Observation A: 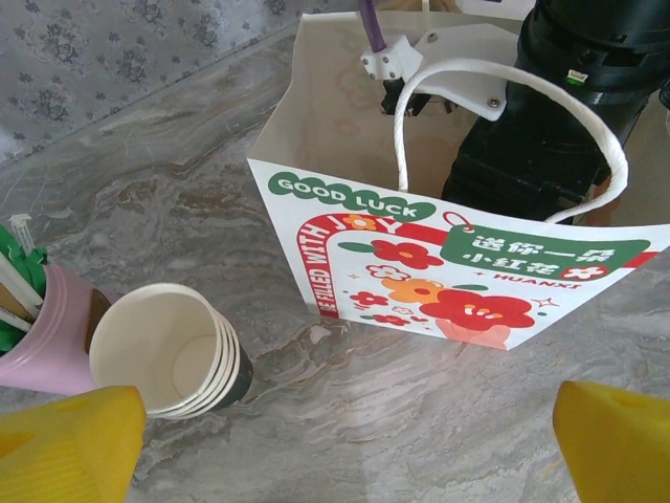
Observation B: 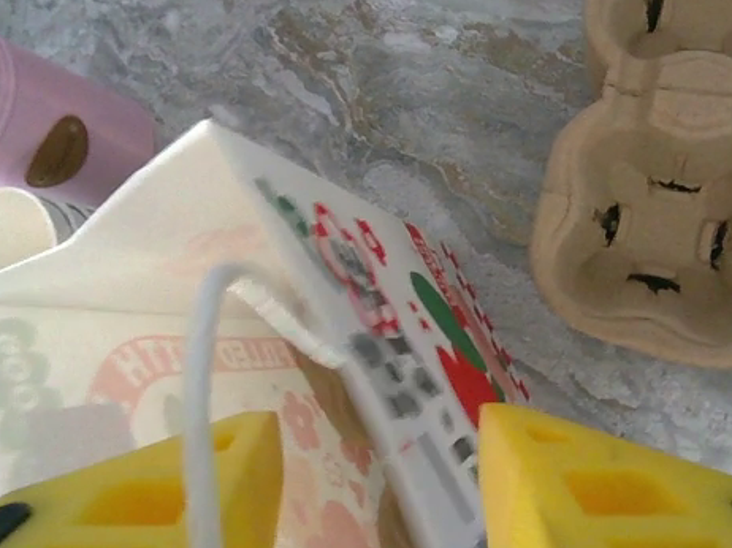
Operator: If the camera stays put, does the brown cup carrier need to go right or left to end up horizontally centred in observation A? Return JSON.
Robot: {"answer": "right"}
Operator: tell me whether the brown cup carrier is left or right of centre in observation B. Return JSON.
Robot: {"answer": "right"}
